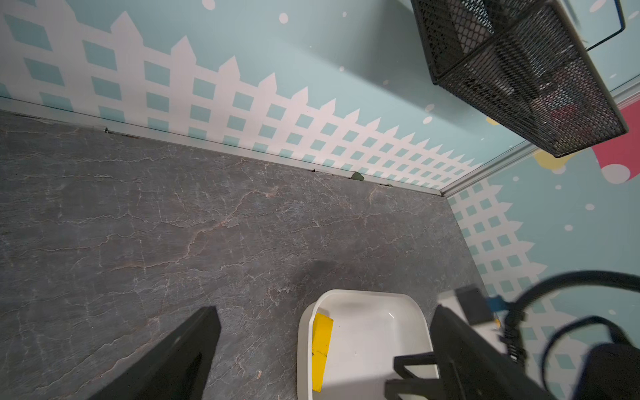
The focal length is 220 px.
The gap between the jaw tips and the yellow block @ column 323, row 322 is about 29.9 centimeters.
